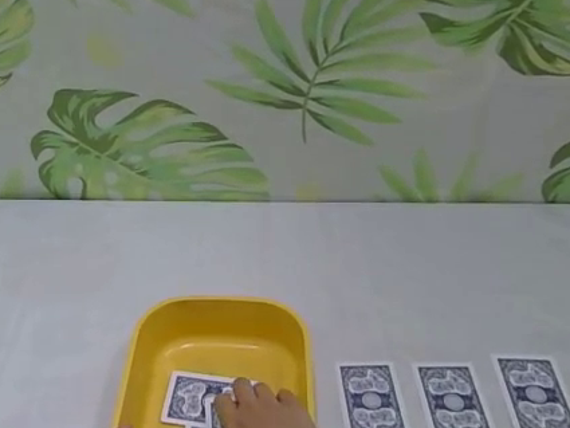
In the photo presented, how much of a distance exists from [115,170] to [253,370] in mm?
323

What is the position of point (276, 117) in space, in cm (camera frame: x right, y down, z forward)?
(-0.9, -12.1, 73.6)

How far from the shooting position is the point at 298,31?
2.115ft

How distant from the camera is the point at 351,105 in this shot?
726mm

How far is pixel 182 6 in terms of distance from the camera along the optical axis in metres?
0.626

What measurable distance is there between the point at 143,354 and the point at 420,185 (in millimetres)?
398

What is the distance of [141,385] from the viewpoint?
0.639 meters

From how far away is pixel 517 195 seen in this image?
83.4cm

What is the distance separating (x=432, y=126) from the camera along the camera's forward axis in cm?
75.6

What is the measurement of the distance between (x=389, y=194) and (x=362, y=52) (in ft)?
0.766

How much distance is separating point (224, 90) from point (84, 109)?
6.89 inches

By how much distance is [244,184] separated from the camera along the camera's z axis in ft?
2.698

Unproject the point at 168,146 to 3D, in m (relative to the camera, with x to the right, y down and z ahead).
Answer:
(-0.140, -0.089, 0.774)

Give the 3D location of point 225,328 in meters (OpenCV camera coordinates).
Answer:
(-0.060, 0.121, 0.653)

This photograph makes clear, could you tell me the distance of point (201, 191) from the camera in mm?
836

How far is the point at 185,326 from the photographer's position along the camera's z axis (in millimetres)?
653
